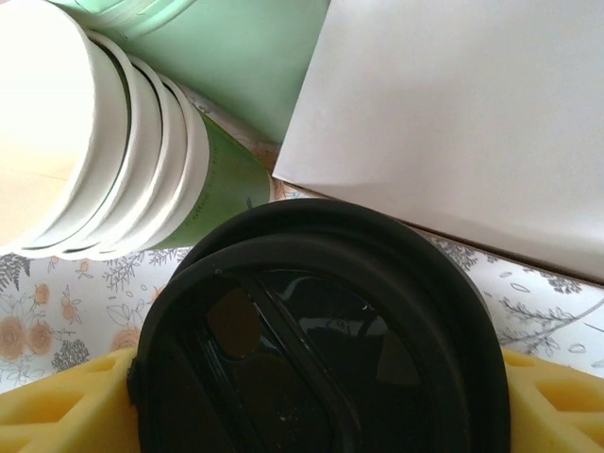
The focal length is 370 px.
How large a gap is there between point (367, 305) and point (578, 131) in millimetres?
158

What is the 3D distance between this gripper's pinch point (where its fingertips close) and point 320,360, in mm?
20

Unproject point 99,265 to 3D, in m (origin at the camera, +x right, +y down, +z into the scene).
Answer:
(-0.175, 0.034, 0.312)

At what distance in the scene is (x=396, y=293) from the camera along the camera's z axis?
0.067 meters

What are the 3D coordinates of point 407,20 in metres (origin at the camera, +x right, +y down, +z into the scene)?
(0.055, -0.110, 0.195)

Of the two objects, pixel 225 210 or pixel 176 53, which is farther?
pixel 225 210

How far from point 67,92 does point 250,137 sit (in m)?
0.153

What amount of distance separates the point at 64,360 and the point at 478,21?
39.3cm

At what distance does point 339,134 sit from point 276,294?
0.443ft

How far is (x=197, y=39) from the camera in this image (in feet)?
0.482

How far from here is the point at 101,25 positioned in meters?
0.128

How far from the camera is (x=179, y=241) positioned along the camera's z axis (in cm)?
18.4

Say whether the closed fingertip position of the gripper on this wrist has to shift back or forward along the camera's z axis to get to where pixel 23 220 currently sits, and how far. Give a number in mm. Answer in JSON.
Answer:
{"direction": "forward", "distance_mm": 21}

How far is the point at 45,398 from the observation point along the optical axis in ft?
0.230

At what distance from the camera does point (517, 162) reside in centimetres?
17.4

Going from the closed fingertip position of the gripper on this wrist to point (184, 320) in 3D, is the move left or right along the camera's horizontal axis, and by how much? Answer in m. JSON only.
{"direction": "left", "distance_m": 0.028}

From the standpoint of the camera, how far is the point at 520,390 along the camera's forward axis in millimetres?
69

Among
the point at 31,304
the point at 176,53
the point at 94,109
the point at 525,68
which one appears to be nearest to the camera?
the point at 94,109

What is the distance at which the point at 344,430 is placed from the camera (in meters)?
0.073

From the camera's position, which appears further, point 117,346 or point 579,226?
point 117,346

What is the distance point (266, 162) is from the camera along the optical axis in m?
0.262

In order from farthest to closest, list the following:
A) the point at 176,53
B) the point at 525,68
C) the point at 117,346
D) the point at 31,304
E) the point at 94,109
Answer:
the point at 31,304, the point at 117,346, the point at 525,68, the point at 176,53, the point at 94,109

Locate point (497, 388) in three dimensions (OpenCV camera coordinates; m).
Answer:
(0.038, 0.032, 0.072)

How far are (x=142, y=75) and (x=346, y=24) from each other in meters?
0.109

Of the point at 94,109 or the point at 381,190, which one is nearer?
the point at 94,109

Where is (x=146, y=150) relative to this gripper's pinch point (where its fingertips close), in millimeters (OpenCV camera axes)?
(-57, -62, 36)

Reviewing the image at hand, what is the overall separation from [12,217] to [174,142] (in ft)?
0.192
